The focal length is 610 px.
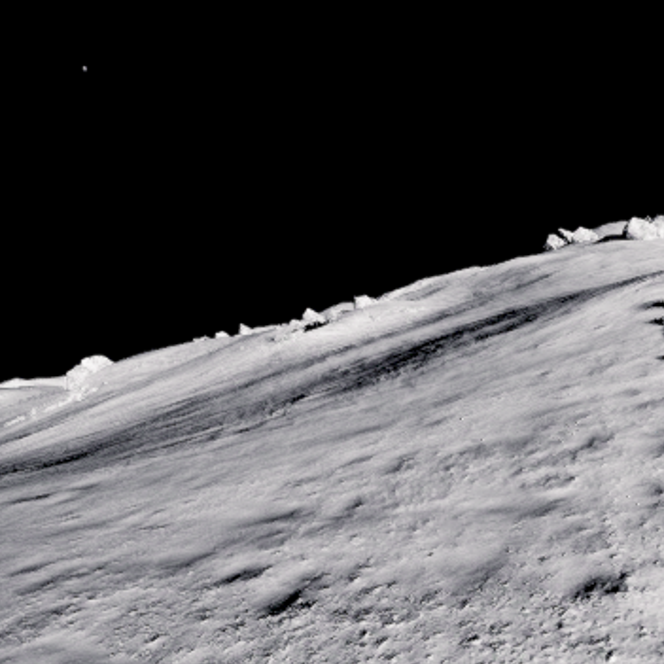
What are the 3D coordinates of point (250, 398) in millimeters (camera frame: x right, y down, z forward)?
(-4016, 3292, 29290)

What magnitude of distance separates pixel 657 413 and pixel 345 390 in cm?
1099

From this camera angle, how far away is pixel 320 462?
11818 millimetres

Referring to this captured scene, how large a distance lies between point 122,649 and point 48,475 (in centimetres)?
1563

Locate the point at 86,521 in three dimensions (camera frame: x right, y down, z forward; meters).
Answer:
(-4.87, 3.76, 11.71)

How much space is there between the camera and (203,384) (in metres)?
43.2

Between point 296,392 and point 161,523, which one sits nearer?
point 161,523

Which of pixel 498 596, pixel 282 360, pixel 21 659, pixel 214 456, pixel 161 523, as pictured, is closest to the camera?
pixel 498 596

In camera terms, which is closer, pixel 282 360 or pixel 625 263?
pixel 282 360

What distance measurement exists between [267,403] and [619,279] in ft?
90.9

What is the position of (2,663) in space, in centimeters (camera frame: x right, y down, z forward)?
(-364, 366, 650)

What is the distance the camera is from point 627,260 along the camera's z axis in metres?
50.1

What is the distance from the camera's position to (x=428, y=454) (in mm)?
10853

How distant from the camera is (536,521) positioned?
7605 mm

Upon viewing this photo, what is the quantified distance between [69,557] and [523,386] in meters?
9.77

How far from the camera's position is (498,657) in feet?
17.3

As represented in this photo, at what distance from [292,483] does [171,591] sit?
371 cm

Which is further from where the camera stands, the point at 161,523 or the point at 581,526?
the point at 161,523

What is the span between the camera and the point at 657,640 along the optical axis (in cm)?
513

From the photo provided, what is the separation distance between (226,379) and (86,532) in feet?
105

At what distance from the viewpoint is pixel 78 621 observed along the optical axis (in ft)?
23.7

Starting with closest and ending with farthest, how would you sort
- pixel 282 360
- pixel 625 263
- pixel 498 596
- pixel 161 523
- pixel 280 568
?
pixel 498 596 < pixel 280 568 < pixel 161 523 < pixel 282 360 < pixel 625 263

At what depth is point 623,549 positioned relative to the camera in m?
6.52
